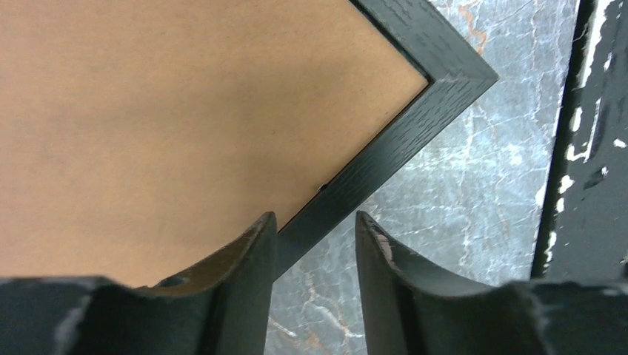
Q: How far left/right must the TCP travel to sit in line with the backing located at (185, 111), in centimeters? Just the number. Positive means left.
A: +6.4
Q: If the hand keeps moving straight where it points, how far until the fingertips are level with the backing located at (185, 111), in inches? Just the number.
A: 1.9
